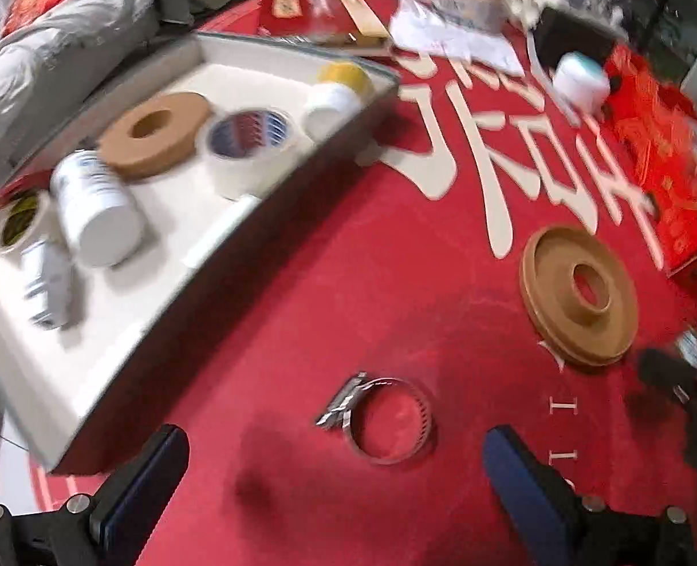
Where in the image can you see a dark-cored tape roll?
(20, 220)

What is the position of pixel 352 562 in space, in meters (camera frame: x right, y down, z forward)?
(0.003, 0.112, 0.109)

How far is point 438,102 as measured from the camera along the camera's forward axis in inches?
9.84

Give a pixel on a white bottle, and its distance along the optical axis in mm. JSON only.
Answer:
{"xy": [94, 208], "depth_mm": 132}

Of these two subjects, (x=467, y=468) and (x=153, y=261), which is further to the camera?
(x=153, y=261)

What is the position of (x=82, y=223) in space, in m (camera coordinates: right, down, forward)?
(-0.123, -0.032, 0.129)

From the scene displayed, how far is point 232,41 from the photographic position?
24.0 centimetres

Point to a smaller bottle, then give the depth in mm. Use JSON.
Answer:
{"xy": [46, 284], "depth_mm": 127}

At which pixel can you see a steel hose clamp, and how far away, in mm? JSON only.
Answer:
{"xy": [384, 420], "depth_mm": 139}

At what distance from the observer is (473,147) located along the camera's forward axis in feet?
0.739

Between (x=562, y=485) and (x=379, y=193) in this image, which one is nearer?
(x=562, y=485)

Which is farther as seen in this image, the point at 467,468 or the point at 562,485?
the point at 467,468

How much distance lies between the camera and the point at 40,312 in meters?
0.121

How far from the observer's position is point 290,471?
126mm

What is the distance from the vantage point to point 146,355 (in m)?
0.120

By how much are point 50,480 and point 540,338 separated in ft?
0.872

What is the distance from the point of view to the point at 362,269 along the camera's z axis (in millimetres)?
172

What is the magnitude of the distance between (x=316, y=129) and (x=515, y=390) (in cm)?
17.7

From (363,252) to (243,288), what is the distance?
62 mm

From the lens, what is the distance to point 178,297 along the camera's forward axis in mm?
124

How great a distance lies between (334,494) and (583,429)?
129 mm

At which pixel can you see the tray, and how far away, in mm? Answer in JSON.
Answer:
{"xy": [240, 223], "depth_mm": 138}
